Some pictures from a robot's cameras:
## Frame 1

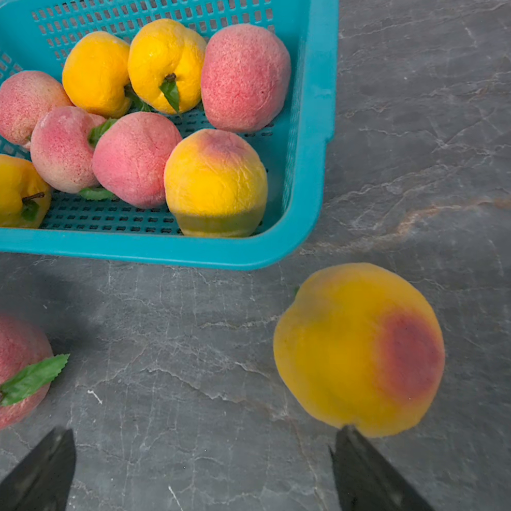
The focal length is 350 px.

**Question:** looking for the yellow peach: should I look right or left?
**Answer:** Right.

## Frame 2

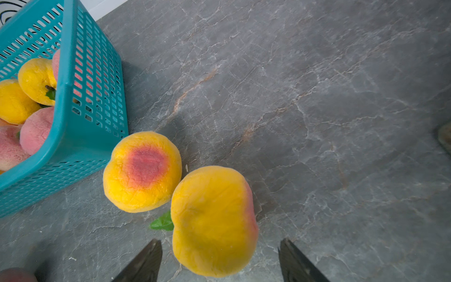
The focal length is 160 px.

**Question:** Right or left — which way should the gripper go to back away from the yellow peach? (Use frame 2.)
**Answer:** Right.

